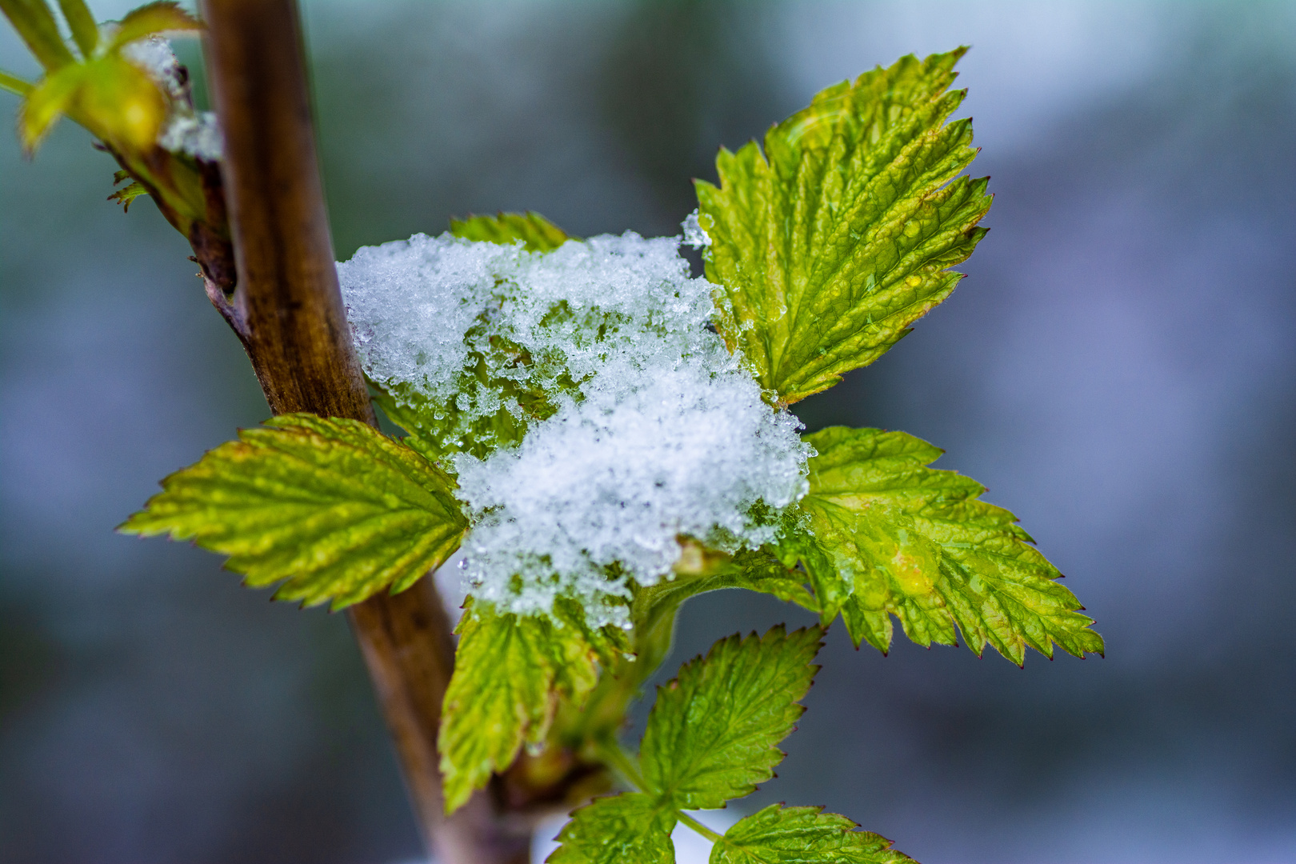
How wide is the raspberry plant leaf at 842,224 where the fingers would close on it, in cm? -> That'd be about 2.1 centimetres.
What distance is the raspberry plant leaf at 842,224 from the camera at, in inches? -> Maybe 2.9 inches.
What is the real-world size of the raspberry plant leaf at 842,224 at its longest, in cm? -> About 3.0 centimetres, I think.
